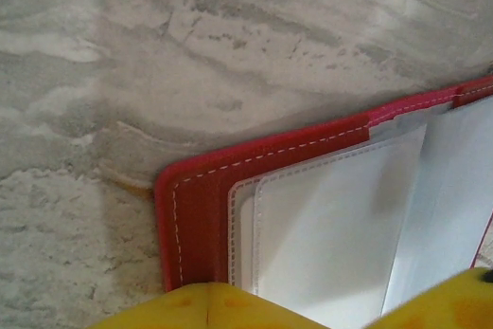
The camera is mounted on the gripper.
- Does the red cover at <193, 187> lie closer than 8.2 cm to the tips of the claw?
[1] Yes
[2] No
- 1
